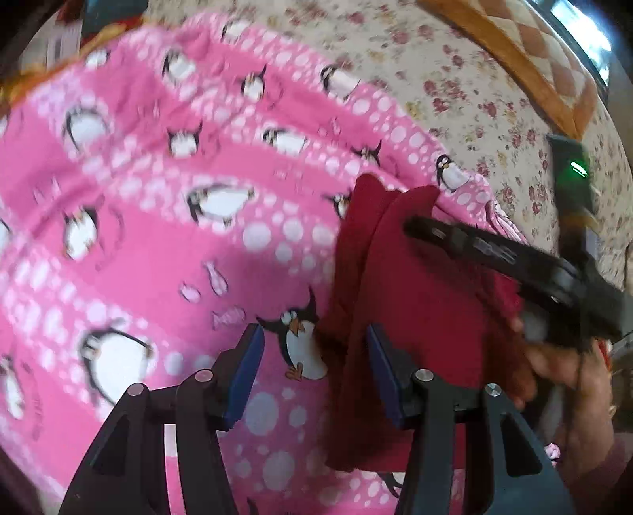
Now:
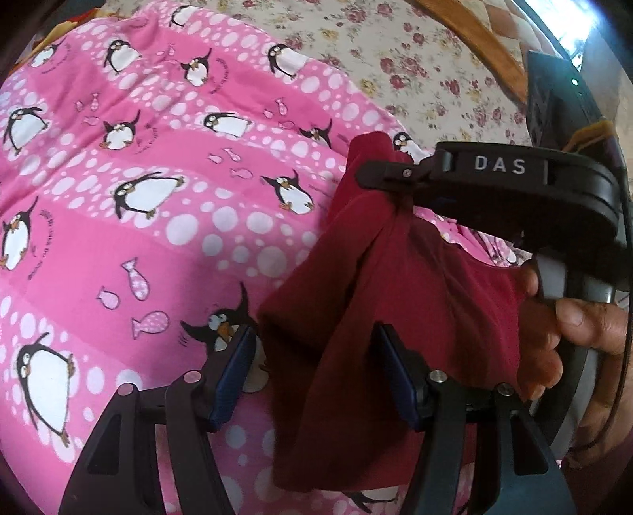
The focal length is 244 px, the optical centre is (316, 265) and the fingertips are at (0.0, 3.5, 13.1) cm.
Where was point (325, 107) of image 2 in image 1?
[375, 128]
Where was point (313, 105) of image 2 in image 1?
[364, 126]
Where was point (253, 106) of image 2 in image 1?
[308, 124]
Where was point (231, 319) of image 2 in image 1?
[300, 316]
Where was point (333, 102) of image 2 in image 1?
[382, 124]
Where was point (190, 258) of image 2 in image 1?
[265, 263]
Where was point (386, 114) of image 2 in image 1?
[430, 138]
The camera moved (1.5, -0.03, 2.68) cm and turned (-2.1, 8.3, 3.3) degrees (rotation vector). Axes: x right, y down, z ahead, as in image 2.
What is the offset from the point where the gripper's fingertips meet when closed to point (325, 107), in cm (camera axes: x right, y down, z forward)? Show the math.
Match in image 1: (375, 128)
Lens distortion: too large to triangulate
Depth ~ 24.4 cm
Right of the camera ~ 1.1 cm
Down from the camera ~ -18.7 cm
From the fingertips = (right, down, depth) - fingertips = (1.1, -18.7, 24.4) - (0.0, 3.5, 13.1) = (1.1, -22.2, 11.3) cm
Between the fingers? no
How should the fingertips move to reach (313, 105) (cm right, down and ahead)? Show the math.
Match in image 1: (364, 126)
Lens distortion: too large to triangulate
Depth ~ 24.4 cm
Right of the camera ~ -0.4 cm
Down from the camera ~ -18.9 cm
From the fingertips = (right, down, depth) - fingertips = (-0.4, -18.9, 24.4) - (0.0, 3.5, 13.1) = (-0.4, -22.4, 11.3) cm
Between the fingers? no
